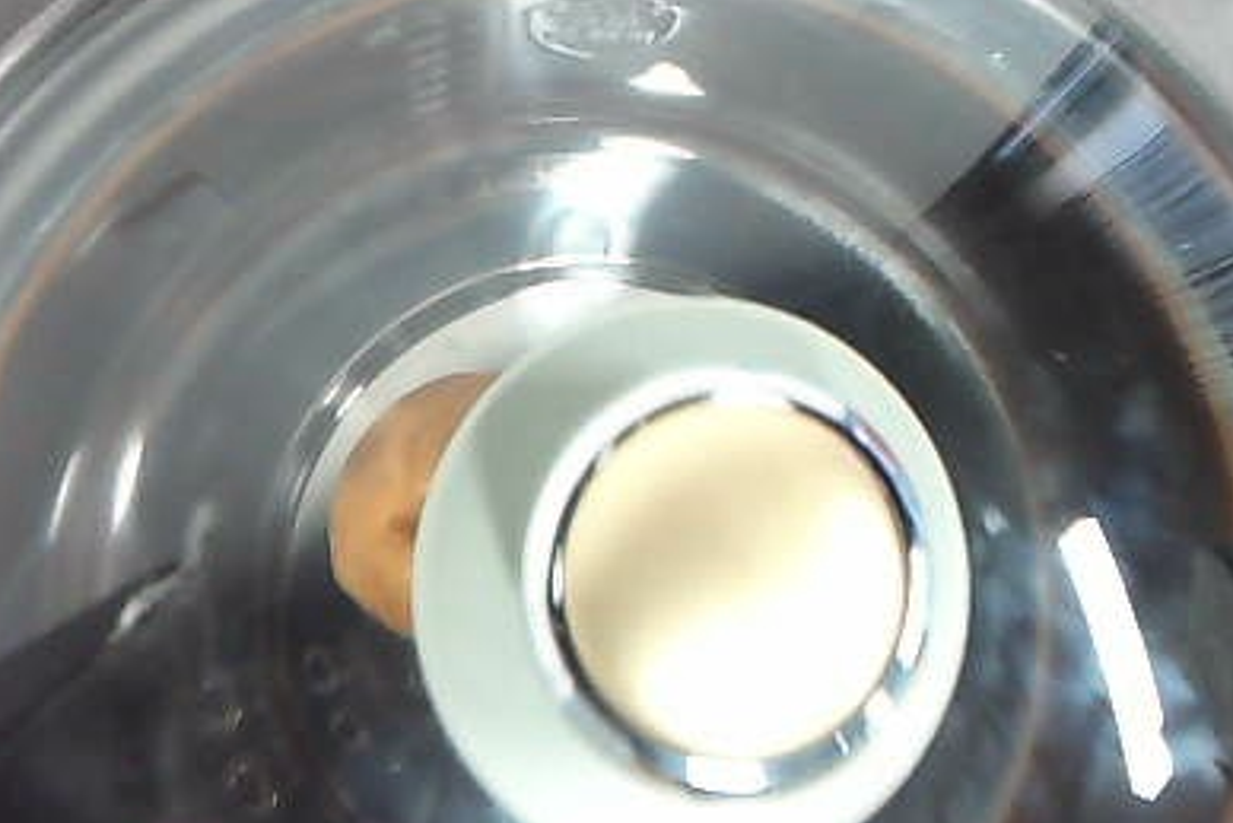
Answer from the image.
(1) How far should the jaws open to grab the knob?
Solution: Around 1.5 inches.
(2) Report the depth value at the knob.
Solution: Around 6.2 inches.
